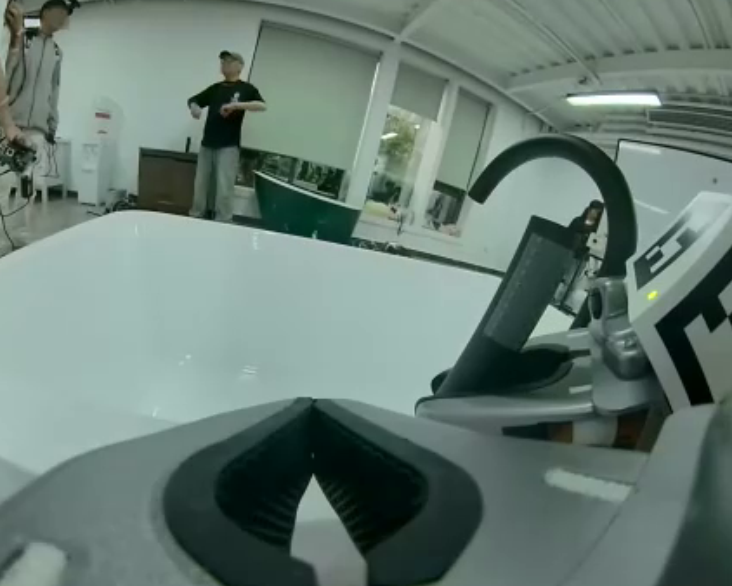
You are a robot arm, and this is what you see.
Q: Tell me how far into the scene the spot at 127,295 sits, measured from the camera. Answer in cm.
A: Around 48.5 cm.
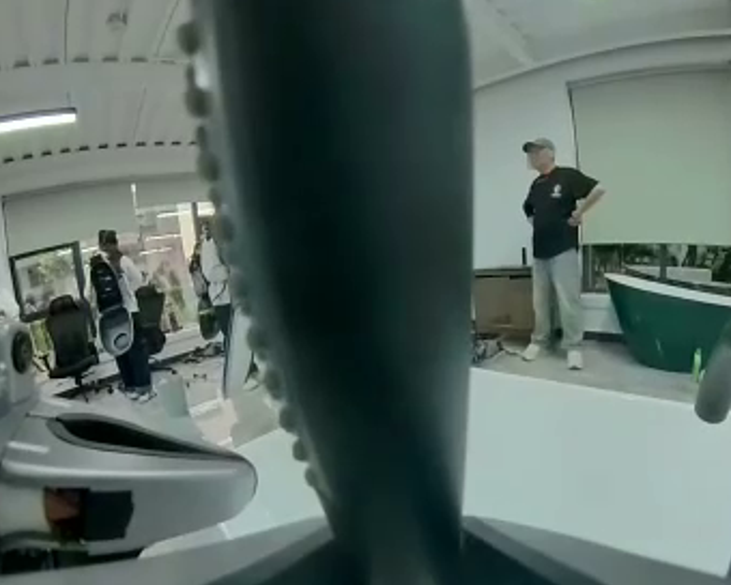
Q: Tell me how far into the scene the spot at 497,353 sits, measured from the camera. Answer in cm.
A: Around 250.2 cm.
